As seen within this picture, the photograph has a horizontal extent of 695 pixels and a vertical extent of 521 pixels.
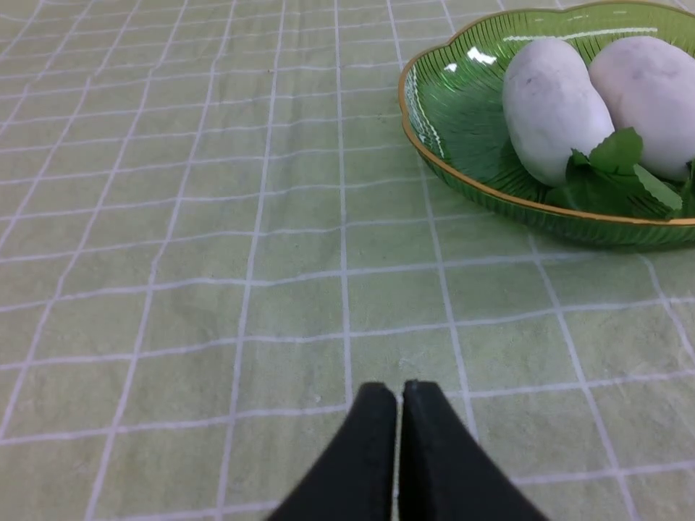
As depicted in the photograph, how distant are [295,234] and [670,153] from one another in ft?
0.650

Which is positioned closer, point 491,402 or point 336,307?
point 491,402

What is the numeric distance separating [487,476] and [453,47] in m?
0.381

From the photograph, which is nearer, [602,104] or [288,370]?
[288,370]

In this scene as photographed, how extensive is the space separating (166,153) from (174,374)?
19.1 cm

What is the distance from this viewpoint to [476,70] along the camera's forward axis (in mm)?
430

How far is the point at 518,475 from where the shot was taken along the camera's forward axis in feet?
0.772

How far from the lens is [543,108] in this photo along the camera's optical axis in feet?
1.075

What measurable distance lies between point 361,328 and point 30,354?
0.497ft

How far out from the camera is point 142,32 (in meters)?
0.591

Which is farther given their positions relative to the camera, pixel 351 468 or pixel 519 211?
pixel 519 211

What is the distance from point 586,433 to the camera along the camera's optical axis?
245 mm

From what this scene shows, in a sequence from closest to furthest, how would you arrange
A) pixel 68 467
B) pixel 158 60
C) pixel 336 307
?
pixel 68 467 → pixel 336 307 → pixel 158 60

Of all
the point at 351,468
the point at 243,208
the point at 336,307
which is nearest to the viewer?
the point at 351,468

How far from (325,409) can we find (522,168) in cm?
19.2

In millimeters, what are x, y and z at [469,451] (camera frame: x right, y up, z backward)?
(17, -26, -88)

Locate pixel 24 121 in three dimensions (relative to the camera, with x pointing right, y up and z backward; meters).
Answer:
(-0.230, 0.099, -0.485)

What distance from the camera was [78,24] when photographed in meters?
0.620

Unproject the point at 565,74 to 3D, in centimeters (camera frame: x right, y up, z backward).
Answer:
(11.5, 9.9, -34.1)

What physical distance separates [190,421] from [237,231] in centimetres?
12.2

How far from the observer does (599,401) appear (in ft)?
0.838

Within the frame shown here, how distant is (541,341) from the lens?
281 mm

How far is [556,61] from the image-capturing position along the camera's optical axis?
1.163 ft
